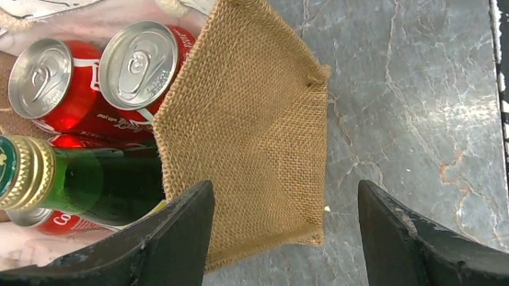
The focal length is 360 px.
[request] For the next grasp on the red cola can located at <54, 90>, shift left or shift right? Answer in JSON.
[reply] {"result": "left"}
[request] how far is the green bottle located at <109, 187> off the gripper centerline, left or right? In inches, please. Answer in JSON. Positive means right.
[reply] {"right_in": -3.1}
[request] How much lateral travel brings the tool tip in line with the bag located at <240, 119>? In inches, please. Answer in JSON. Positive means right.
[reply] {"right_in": -0.9}
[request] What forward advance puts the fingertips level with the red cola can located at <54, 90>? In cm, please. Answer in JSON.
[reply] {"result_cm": 8.5}
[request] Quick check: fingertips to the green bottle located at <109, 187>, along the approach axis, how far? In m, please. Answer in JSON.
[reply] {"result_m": 0.008}
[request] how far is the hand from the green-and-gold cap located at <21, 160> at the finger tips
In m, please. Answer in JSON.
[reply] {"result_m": 0.096}
